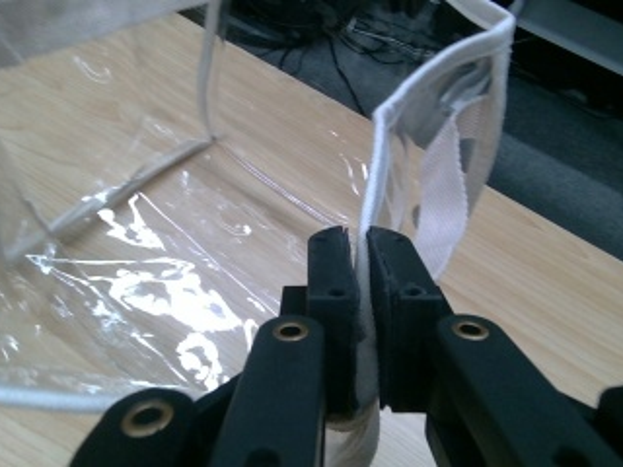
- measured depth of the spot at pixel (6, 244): 30.8 cm.
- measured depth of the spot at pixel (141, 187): 35.7 cm.
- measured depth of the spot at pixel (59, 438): 24.4 cm.
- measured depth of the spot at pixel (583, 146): 169.5 cm.
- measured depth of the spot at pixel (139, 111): 41.1 cm.
